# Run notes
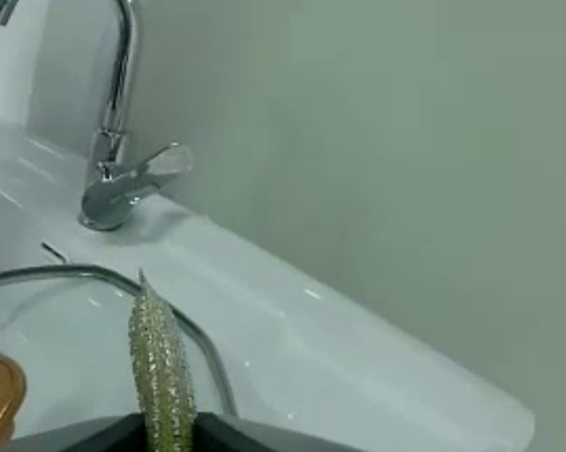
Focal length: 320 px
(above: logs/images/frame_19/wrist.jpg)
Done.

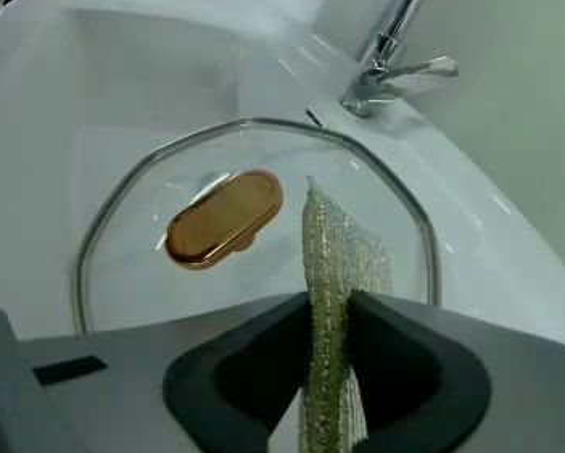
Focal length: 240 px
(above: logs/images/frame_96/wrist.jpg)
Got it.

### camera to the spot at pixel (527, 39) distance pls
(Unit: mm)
Approx. 187 mm.

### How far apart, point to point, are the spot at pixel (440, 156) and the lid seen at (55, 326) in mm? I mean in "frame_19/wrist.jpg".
Approx. 497 mm.

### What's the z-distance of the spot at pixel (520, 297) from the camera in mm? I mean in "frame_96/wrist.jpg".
Approx. 190 mm.

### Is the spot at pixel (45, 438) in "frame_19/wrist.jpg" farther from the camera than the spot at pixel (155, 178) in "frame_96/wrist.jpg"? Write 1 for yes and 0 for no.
0

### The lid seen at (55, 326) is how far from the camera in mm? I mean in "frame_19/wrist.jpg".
Approx. 256 mm.

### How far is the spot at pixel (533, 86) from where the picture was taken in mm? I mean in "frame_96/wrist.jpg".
Approx. 210 mm.

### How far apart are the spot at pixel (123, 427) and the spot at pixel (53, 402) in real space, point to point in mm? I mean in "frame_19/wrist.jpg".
Approx. 251 mm.

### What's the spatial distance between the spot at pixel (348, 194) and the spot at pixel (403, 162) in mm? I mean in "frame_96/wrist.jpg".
Approx. 80 mm.

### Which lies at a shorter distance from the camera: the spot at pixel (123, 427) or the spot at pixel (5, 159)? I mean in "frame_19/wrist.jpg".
The spot at pixel (123, 427).

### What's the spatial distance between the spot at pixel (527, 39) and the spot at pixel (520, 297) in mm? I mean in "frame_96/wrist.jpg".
Approx. 396 mm.

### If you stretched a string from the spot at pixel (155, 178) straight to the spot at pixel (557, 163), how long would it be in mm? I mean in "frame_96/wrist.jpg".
Approx. 573 mm.

